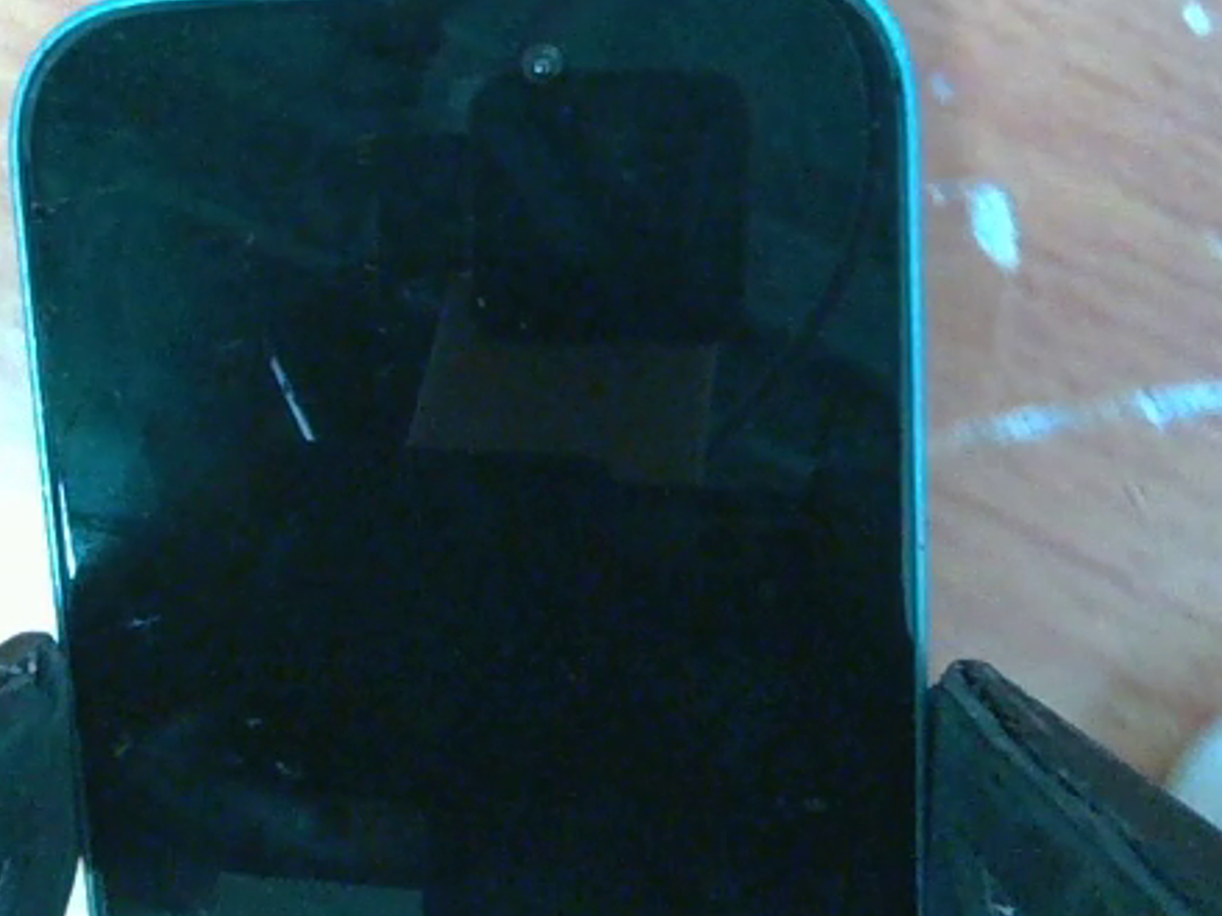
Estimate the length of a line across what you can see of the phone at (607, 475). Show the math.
Physical size: about 7.1 cm
Endpoints: (52, 492), (920, 467)
Size in the image = sqrt((920 - 52)^2 + (492 - 467)^2) = 868 px
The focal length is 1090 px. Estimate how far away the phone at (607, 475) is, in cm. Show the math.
Depth = focal length * physical size / size in the image = 1090 * 7.1 / 868 = 8.9 cm
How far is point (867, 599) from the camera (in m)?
0.088
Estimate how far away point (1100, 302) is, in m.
0.096
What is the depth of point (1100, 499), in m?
0.097
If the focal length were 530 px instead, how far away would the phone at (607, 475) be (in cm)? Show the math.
Depth = focal length * physical size / size in the image = 530 * 7.1 / 868 = 4.3 cm
